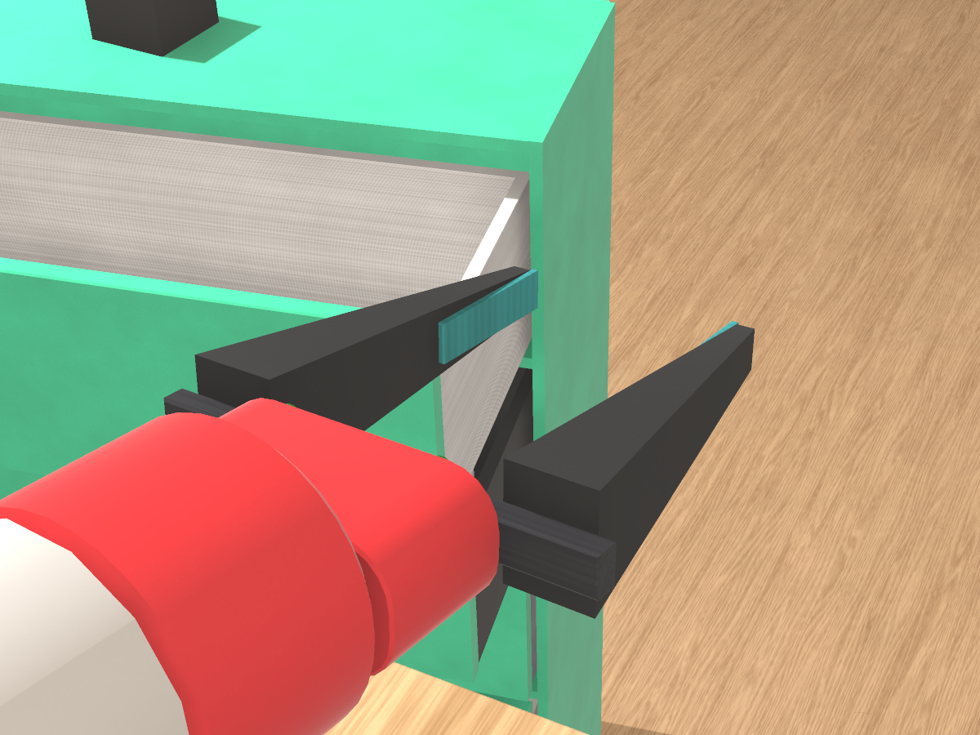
Find the distance between the spot at pixel [919, 404] and the camera.
1.877 m
Find the distance between the spot at pixel [390, 668] and the camera.
0.694 m
Find the distance between the spot at pixel [15, 482] and the camera.
0.956 m
Find the distance between the spot at pixel [934, 720] and the camera.
1.496 m
Find the distance between the spot at pixel [697, 136] and the camera.
2.413 m
